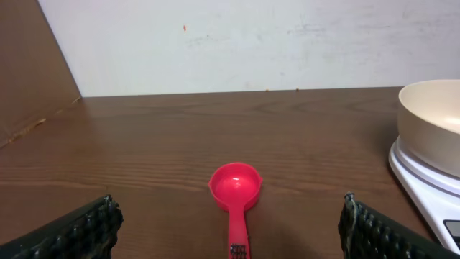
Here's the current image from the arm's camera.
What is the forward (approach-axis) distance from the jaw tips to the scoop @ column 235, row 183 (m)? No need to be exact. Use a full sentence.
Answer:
In the gripper's forward direction, the gap from the tips to the scoop @ column 235, row 183 measures 0.18 meters.
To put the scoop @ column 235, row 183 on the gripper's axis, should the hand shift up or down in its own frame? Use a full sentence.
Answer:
In the gripper's own frame, pointing straight at the scoop @ column 235, row 183 requires the gripper to move down.
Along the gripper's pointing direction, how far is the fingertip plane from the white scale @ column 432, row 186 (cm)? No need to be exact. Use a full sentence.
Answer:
Counting only the direction the gripper points, the white scale @ column 432, row 186 is ahead of the jaw tips by 14 centimeters.
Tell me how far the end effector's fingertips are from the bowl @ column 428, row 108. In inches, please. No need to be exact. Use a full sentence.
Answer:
Measured from the fingertips, the bowl @ column 428, row 108 is 15 inches away.
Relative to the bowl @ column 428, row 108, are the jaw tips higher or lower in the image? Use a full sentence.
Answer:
The jaw tips are lower in the image.
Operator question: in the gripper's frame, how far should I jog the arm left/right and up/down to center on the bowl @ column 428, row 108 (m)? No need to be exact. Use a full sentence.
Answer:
Aligning the claw with the bowl @ column 428, row 108 in the end effector's frame takes 0.28 meters to the right and 0.05 meters down.
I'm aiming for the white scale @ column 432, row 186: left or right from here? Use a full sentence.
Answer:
To grasp the white scale @ column 432, row 186, the jaws have to slide right.
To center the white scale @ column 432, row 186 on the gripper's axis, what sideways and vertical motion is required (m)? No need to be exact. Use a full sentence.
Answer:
To line the gripper up with the white scale @ column 432, row 186 in its own frame, it should move 0.23 meters to the right and 0.10 meters down.
